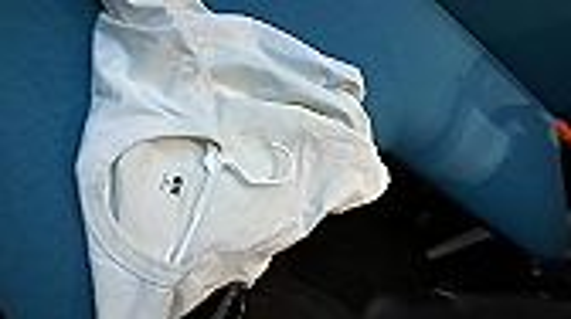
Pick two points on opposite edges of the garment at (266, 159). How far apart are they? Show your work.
Actual span ≈ 41.7 cm
Edges: (79, 159), (378, 159)
Span in pixels = 378 - 79 = 299 px
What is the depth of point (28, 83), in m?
0.328
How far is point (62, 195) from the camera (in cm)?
31.3
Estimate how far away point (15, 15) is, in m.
0.344
